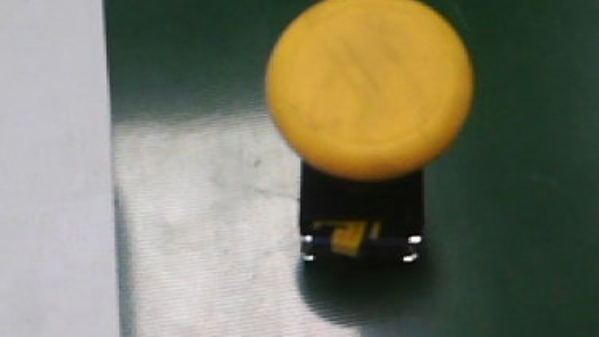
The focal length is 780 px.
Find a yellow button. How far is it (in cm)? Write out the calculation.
Pixel: (369, 81)
Opposite edges: (267, 85), (472, 85)
Size in pixels = 472 - 267 = 205 px
True size: about 3.5 cm
Distance = focal length * true size / size in pixels = 780 * 3.5 / 205 = 13.3 cm
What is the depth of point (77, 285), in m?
0.281
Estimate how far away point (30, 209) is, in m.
0.291
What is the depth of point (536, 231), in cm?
20.7
